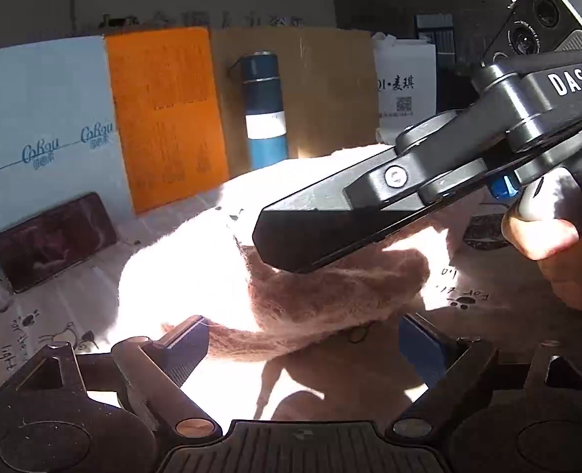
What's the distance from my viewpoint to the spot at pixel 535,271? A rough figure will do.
24 cm
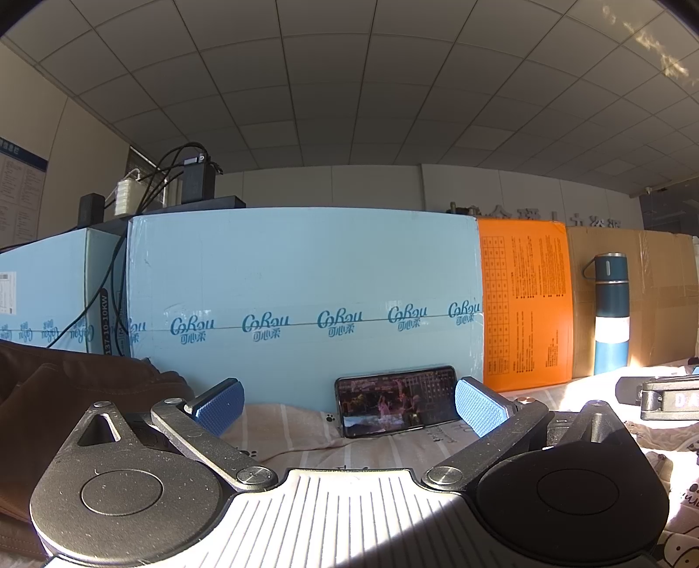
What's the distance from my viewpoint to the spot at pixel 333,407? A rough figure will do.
38 cm
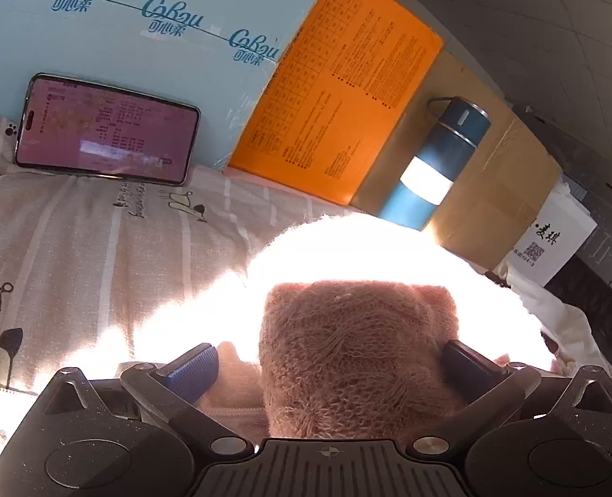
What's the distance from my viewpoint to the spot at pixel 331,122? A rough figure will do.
42 cm
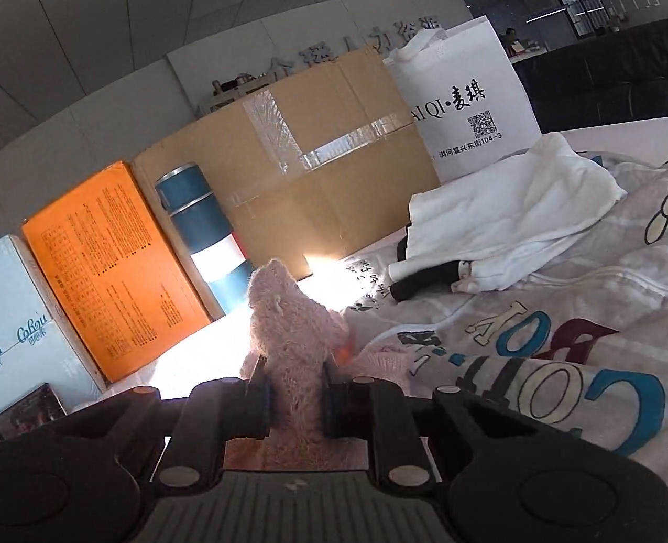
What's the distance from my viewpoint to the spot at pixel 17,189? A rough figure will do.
298 cm
